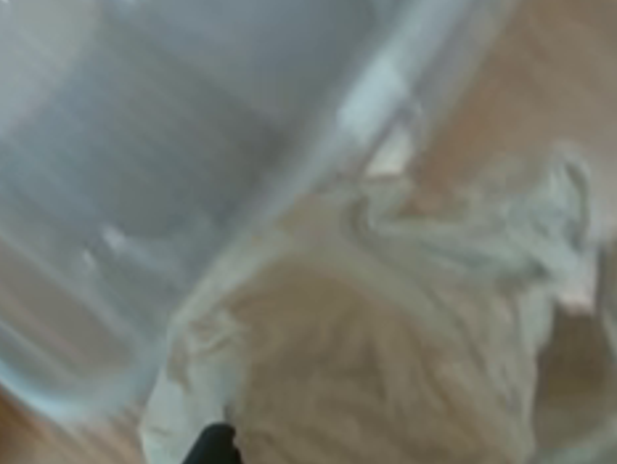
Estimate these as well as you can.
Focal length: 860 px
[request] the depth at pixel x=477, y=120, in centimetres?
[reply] It's 29.1 cm away.
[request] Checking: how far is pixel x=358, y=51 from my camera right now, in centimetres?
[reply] 29.1 cm or so.
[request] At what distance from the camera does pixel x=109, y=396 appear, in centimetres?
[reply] Close to 30.5 cm.
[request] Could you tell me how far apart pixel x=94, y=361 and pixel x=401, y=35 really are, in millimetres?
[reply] I get 156 mm.
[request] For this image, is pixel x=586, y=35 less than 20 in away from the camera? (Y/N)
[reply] Y
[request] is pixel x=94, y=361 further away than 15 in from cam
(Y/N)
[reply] N
